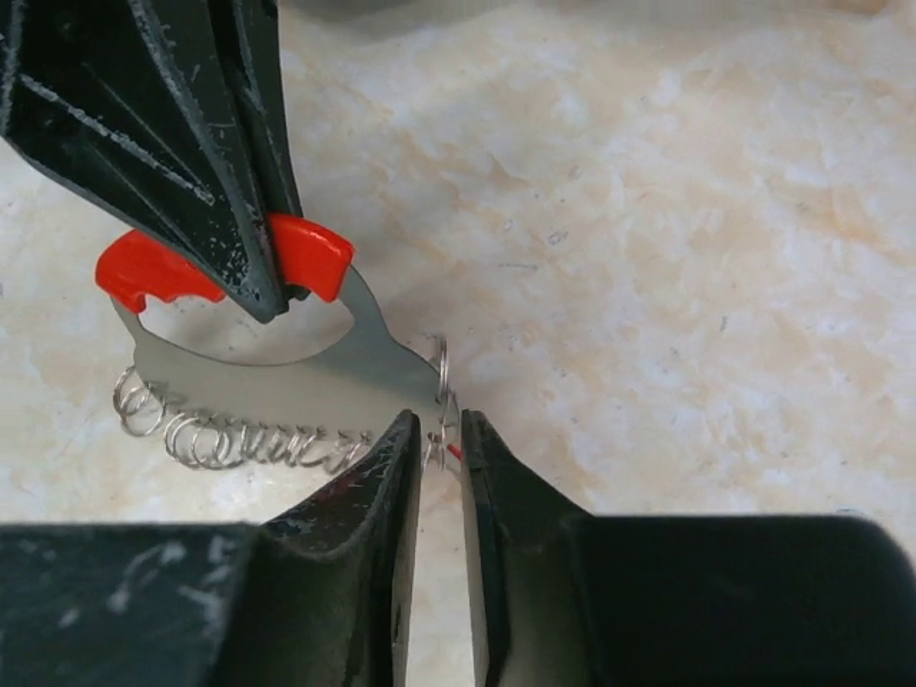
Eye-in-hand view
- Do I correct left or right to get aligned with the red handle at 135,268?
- Left
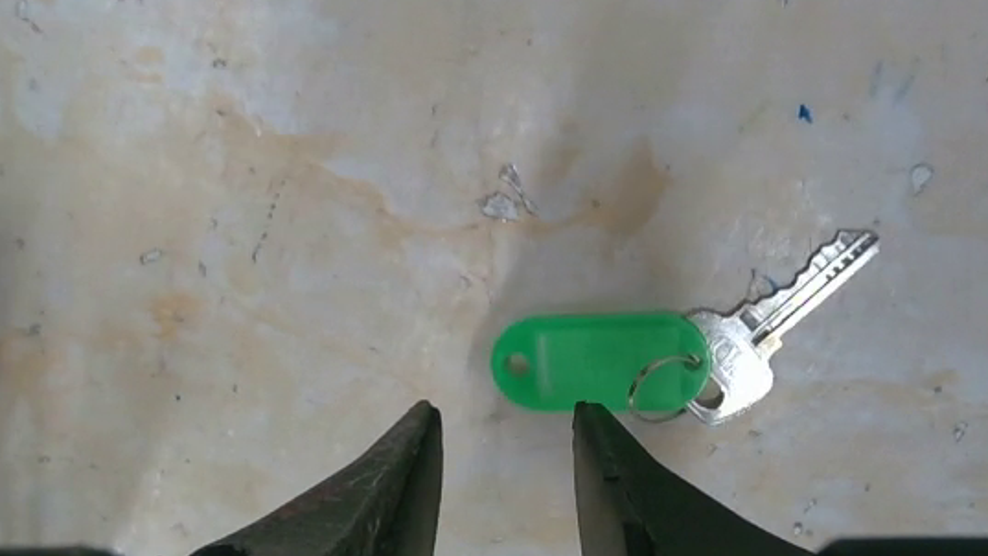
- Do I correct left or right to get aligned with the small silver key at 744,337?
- Right
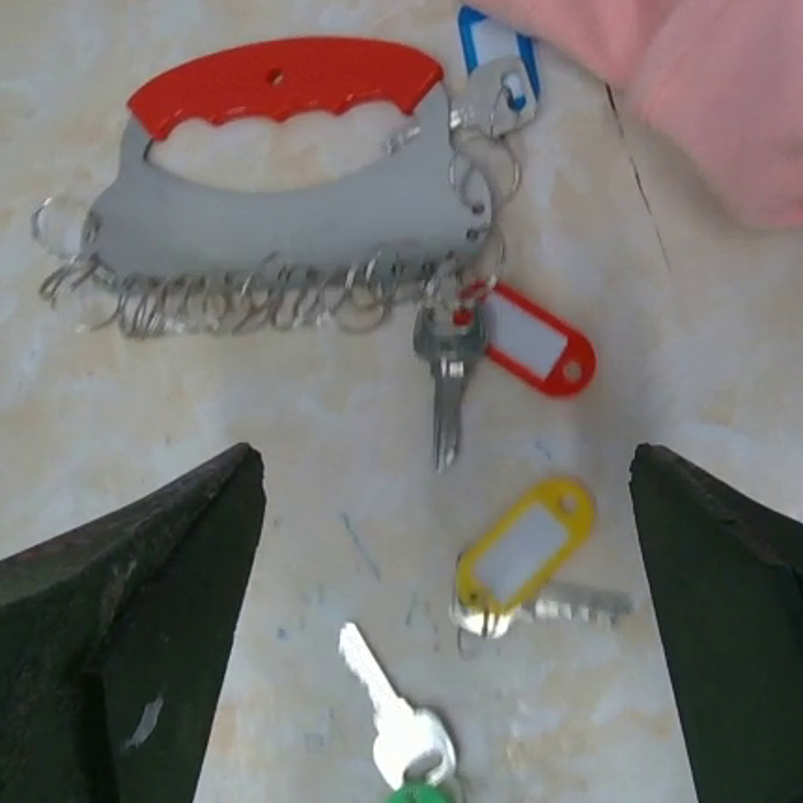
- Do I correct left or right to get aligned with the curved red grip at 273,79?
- Left
